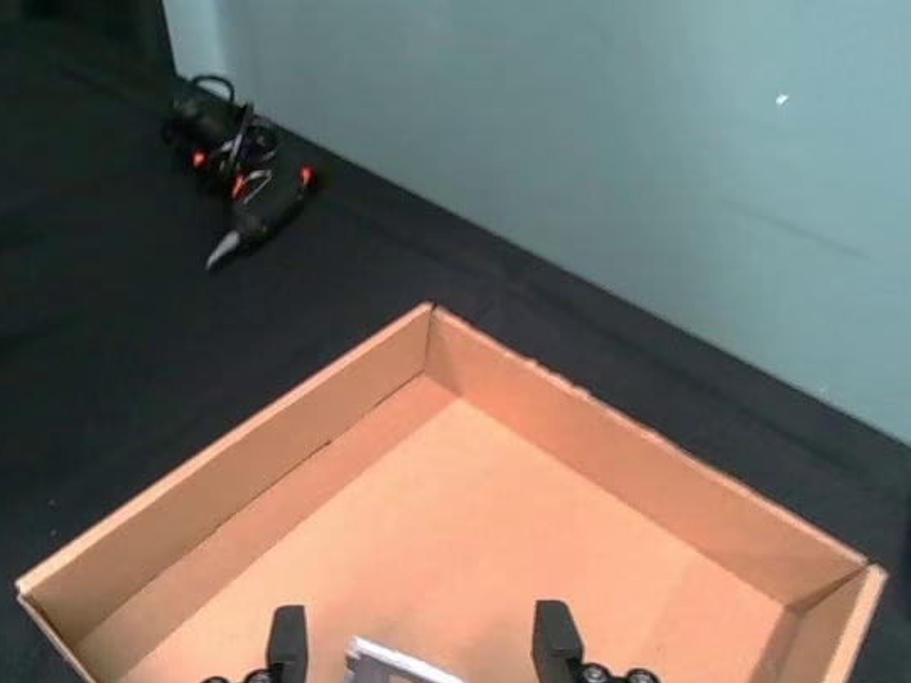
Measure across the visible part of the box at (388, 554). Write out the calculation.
Real span: about 26.9 cm
Edge pixels: (58, 551), (864, 559)
Span in pixels = sqrt((864 - 58)^2 + (559 - 551)^2) = 806 px
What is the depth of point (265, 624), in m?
0.235
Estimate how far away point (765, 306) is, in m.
0.594
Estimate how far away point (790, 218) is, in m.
0.543
